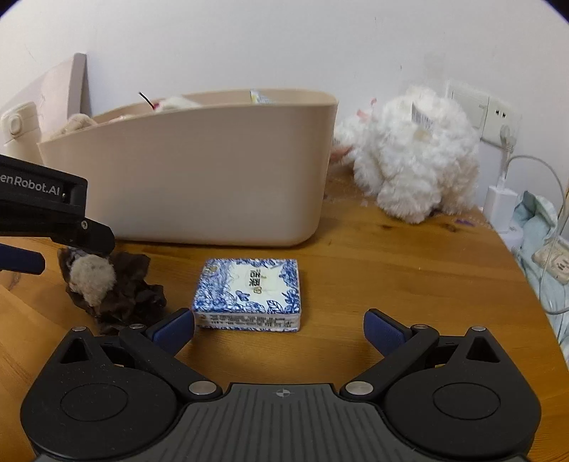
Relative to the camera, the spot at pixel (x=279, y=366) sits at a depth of 13.8 cm.
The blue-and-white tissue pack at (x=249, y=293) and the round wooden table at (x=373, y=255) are 11.8 cm apart.
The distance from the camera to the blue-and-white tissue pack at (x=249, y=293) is 15.3 cm.
